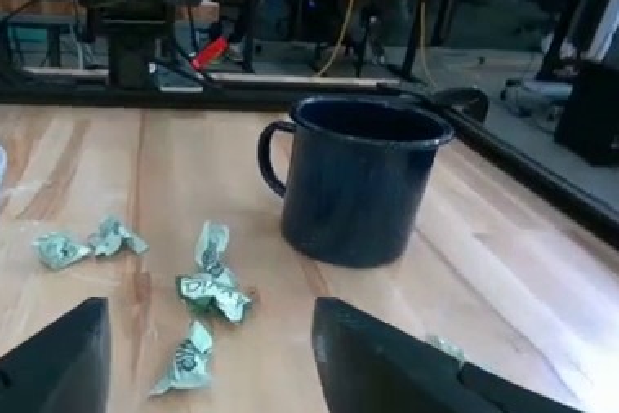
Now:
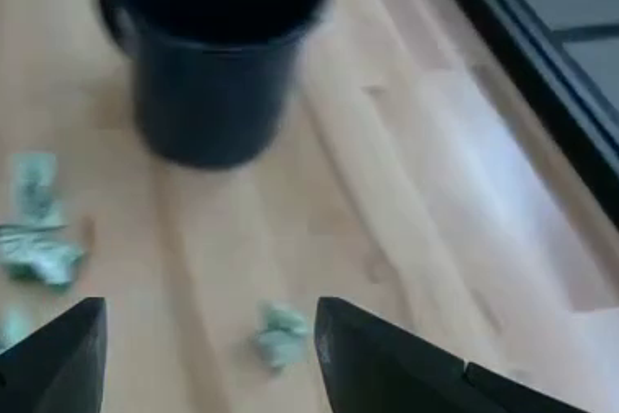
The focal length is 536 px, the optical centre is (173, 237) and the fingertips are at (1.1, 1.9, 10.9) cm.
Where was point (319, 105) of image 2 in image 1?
[436, 241]
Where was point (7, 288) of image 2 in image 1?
[190, 317]
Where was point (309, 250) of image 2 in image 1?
[451, 325]
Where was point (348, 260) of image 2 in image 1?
[490, 335]
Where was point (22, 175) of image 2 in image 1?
[202, 243]
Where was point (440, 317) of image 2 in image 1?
[591, 383]
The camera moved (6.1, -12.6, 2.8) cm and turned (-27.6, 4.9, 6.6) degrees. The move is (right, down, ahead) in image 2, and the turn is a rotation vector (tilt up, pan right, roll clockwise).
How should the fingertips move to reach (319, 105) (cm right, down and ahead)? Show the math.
Same point in image 1: (436, 241)
Lens distortion: small
Corrected for the turn = (436, 241) rotated by (27.6, -4.9, -6.6) degrees = (394, -65)
Parallax in y = -65 - 105 = -170 px
Pixels from centre = -65 - 237 = -302 px
Depth = (focal length * move down - pixels from centre * move ahead) / parallax = (536 * (-12.6) - (-302) * 2.8) / (-170) = (-6753.6 - (-845.6)) / (-170) = -5908 / (-170) = 34.8 cm
Right of the camera = (x - centre x) * depth / focal length = (319 - 173) * 34.8 / 536 = 9.5 cm
Down from the camera = (y - centre y) * depth / focal length = (105 - 237) * 34.8 / 536 = -8.6 cm
From the fingertips = (right, down, depth) - fingertips = (9.5, -8.6, 34.8) - (1.1, 1.9, 10.9) = (8.4, -10.5, 23.9) cm
Between the fingers? no
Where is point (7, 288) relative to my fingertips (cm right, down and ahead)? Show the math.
Same point in image 1: (190, 317)
Lens distortion: small
Corrected for the turn = (190, 317) rotated by (27.6, -4.9, -6.6) degrees = (137, 52)
Parallax in y = 52 - 288 = -236 px
Pixels from centre = 52 - 237 = -185 px
Depth = (focal length * move down - pixels from centre * move ahead) / parallax = (536 * (-12.6) - (-185) * 2.8) / (-236) = (-6753.6 - (-518)) / (-236) = -6235.6 / (-236) = 26.4 cm
Right of the camera = (x - centre x) * depth / focal length = (7 - 173) * 26.4 / 536 = -8.2 cm
Down from the camera = (y - centre y) * depth / focal length = (288 - 237) * 26.4 / 536 = 2.5 cm
From the fingertips = (right, down, depth) - fingertips = (-8.2, 2.5, 26.4) - (1.1, 1.9, 10.9) = (-9.3, 0.6, 15.5) cm
Between the fingers? no
